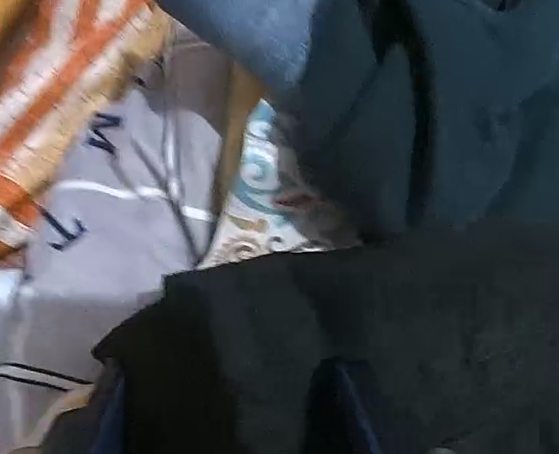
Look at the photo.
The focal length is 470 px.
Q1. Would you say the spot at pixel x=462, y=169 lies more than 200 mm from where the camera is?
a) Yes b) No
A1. b

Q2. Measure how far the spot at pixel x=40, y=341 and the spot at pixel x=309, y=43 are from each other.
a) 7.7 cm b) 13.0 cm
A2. b

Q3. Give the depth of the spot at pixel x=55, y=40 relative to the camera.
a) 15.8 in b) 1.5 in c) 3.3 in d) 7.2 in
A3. d

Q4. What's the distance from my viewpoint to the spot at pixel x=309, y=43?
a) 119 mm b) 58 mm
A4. a

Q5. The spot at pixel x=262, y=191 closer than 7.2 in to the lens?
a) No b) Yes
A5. b

